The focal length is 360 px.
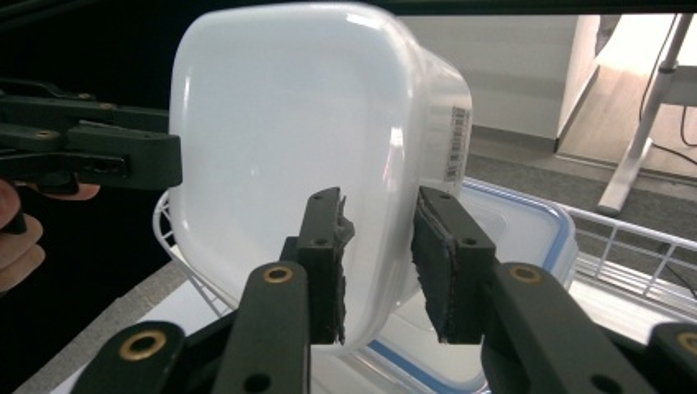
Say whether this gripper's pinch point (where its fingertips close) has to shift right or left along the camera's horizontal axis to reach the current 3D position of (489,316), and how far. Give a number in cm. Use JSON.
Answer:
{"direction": "right", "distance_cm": 1.9}

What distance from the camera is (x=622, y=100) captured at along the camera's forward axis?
1.727m

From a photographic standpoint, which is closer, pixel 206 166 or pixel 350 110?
pixel 350 110

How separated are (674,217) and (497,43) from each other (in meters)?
0.879

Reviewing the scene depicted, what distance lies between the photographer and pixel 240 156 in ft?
0.547

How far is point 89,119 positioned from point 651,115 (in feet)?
5.499

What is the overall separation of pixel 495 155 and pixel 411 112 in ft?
5.520

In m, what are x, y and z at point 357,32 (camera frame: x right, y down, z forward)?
(0.003, -0.047, 0.101)

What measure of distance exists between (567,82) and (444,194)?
1.595m

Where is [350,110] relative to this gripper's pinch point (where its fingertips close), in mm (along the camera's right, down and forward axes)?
(-8, -33, -1)

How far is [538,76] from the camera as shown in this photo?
139.1cm

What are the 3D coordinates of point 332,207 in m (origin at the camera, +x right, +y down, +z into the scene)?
(-0.004, 0.003, 0.092)

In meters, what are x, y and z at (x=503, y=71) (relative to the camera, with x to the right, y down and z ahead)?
(0.639, -0.514, 1.457)

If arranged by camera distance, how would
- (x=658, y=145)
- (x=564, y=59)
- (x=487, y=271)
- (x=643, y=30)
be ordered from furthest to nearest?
(x=643, y=30) > (x=658, y=145) > (x=564, y=59) > (x=487, y=271)

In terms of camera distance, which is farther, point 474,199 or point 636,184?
point 636,184

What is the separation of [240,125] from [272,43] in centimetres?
4.3

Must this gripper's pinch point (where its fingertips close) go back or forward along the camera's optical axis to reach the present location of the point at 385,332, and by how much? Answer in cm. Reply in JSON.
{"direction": "forward", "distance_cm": 4.4}

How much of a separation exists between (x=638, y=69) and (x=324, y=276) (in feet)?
8.205

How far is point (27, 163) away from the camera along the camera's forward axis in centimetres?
13.4

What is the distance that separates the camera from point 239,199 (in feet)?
0.564

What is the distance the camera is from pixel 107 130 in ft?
0.488

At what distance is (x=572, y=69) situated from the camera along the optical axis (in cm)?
138.0

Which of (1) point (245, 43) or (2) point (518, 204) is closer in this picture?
(1) point (245, 43)

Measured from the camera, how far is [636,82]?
5.935ft

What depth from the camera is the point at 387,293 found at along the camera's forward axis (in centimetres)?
10.9

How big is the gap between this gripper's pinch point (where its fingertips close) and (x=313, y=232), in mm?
38

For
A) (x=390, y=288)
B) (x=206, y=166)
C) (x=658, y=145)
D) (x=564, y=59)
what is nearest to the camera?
(x=390, y=288)
